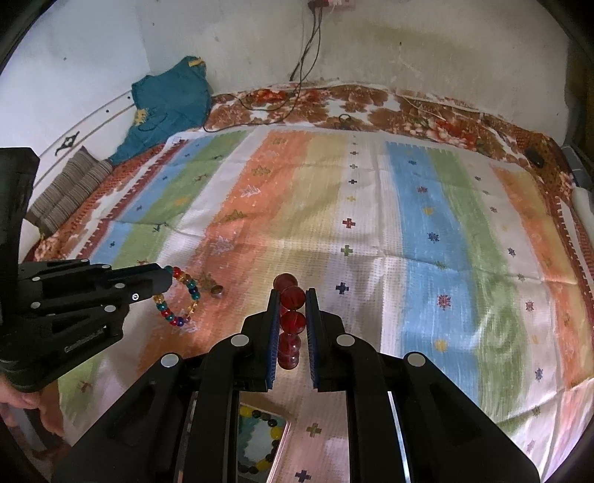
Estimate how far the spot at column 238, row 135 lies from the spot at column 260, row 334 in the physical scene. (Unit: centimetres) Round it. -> 65 cm
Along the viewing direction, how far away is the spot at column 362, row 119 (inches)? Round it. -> 24 in
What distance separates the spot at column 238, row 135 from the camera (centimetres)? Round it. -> 60 cm
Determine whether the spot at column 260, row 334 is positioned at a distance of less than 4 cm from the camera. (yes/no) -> no
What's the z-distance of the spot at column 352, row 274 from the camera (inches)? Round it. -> 11 in
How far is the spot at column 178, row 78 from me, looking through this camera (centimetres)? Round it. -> 75 cm
